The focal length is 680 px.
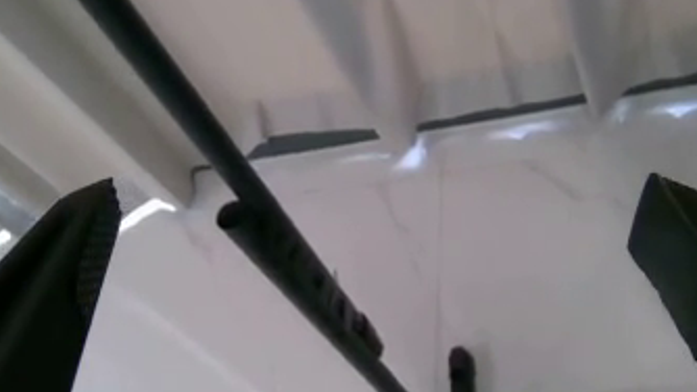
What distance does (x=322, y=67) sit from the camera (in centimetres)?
136.2

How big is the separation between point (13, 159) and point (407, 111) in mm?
853

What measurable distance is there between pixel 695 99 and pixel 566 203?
1.015ft

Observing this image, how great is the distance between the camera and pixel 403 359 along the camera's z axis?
118.6cm

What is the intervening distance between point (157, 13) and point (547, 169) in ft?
2.611

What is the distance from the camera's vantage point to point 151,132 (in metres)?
1.472

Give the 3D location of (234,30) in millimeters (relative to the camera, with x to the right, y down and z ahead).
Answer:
(-220, -321, 1312)

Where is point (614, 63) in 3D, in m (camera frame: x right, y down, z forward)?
(0.471, -0.235, 1.222)

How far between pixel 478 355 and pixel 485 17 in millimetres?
603

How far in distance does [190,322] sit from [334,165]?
0.453m

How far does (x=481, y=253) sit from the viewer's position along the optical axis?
1249 millimetres

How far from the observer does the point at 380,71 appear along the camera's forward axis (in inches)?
50.90

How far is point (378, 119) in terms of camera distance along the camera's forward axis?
4.439 feet

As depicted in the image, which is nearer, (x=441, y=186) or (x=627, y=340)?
(x=627, y=340)

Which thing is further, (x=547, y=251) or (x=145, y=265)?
(x=145, y=265)

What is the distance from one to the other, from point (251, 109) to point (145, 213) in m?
0.363

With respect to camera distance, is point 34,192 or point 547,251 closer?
point 547,251

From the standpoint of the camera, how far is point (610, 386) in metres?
1.046

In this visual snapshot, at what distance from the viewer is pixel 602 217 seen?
120.8cm

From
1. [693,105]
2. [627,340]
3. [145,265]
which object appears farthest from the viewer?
[145,265]

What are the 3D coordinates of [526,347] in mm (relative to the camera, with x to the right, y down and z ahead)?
(295, 251, 1123)

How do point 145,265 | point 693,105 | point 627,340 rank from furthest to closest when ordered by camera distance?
point 145,265 → point 693,105 → point 627,340

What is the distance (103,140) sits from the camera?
1.378 metres
